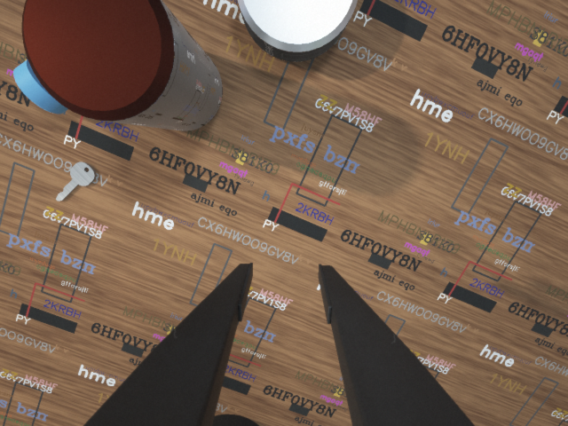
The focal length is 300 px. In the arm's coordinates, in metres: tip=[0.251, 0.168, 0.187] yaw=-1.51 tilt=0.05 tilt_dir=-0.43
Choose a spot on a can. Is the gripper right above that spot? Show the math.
Can: pixel (122, 62)
Going straight down, the gripper lands at: (283, 202)
Gap right in the image ≈ -0.072 m
Gap up in the image ≈ 0.085 m
Image right, in the arm's axes = (cos(yaw), sin(yaw)) = (cos(-1.51), sin(-1.51)) = (0.061, -0.998)
Image up, in the arm's axes = (-sin(yaw), cos(yaw)) = (0.998, 0.061)
Move = gap right × image right + gap up × image up = -0.072 × (0.061, -0.998) + 0.085 × (0.998, 0.061) = (0.080, 0.077) m
Goal = tip + move = (0.251, 0.168) + (0.080, 0.077) = (0.331, 0.245) m
Length of the move = √(0.080² + 0.077²) = 0.111 m
Lined up (within 0.02 m)? 0.111 ≥ 0.02, so no
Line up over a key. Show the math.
Key: pixel (78, 178)
Going straight down, the gripper lands at: (283, 202)
Gap right in the image ≈ -0.177 m
Gap up in the image ≈ 0.019 m
Image right, in the arm's axes = (cos(yaw), sin(yaw)) = (cos(-1.51), sin(-1.51)) = (0.061, -0.998)
Image up, in the arm's axes = (-sin(yaw), cos(yaw)) = (0.998, 0.061)
Move = gap right × image right + gap up × image up = -0.177 × (0.061, -0.998) + 0.019 × (0.998, 0.061) = (0.008, 0.178) m
Goal = tip + move = (0.251, 0.168) + (0.008, 0.178) = (0.259, 0.346) m
Length of the move = √(0.008² + 0.178²) = 0.178 m
Lined up to begin with (within 0.02 m)? 0.178 ≥ 0.02, so no
